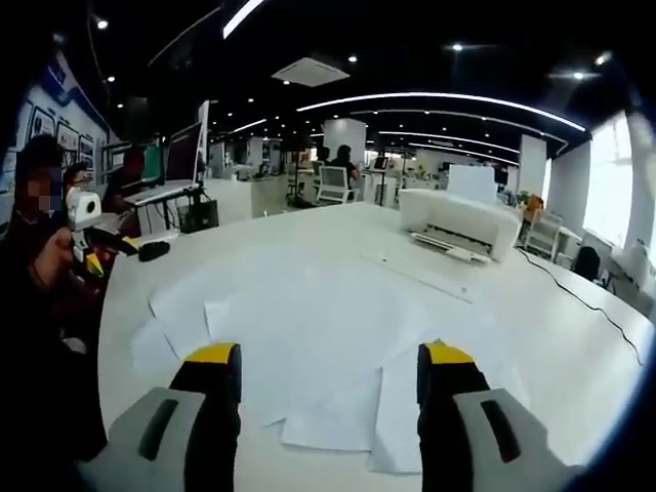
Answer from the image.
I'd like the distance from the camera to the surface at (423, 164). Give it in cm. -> about 506.3 cm
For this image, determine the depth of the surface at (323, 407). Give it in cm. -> about 17.3 cm
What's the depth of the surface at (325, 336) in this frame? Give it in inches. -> about 10.7 in
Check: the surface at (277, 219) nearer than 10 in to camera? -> no
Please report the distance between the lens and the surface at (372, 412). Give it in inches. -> about 6.5 in
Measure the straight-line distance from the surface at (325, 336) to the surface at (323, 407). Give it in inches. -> about 4.2 in
